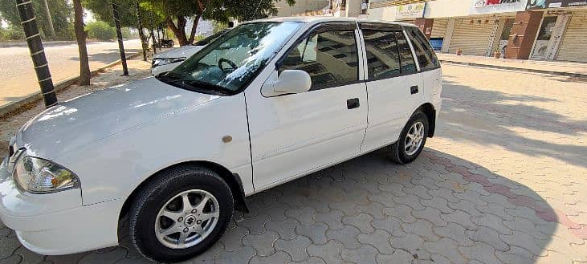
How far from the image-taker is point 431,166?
154 inches

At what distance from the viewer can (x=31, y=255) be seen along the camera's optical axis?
2.10 metres

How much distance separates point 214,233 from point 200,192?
1.26 feet

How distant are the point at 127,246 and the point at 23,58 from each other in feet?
55.0

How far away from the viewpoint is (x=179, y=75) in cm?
264

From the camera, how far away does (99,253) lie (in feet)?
7.13

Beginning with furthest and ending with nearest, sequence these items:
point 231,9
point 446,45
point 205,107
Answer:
point 446,45 → point 231,9 → point 205,107

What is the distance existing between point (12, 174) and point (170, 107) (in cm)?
101

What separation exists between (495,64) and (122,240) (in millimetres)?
19196

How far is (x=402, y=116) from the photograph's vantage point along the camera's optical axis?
3389 millimetres

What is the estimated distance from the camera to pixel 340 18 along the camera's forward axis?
9.37ft

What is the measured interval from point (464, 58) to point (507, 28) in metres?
3.94

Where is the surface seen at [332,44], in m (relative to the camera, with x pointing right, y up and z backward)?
(0.34, 0.78, -2.76)

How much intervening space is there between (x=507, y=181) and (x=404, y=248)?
79.7 inches

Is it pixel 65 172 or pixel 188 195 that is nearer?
pixel 65 172

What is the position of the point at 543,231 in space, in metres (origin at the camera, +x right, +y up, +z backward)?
(2.16, -0.86, -2.72)

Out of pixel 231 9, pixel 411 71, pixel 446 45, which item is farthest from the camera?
pixel 446 45

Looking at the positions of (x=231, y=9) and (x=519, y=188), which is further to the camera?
(x=231, y=9)

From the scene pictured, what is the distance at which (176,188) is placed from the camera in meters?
1.91

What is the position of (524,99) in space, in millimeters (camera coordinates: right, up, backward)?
(6138, 850, -8361)

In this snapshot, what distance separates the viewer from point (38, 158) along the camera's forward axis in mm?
1682

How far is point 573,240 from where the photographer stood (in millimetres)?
2636

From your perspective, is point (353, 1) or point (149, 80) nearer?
point (149, 80)
